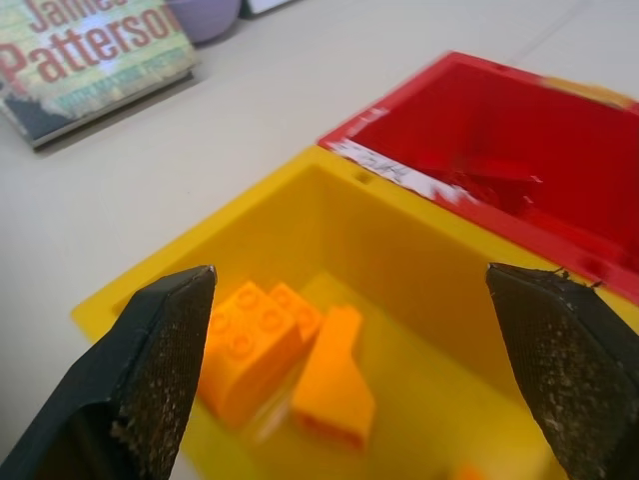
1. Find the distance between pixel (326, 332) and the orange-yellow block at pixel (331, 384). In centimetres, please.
2.4
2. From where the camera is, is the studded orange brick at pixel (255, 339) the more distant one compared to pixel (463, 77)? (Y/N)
N
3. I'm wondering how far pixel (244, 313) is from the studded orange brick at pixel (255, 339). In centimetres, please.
1.3
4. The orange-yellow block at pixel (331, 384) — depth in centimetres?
15.6
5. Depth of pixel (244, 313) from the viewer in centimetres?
16.2
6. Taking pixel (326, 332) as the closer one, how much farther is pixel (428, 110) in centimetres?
4.5
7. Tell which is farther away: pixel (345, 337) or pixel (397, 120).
pixel (397, 120)
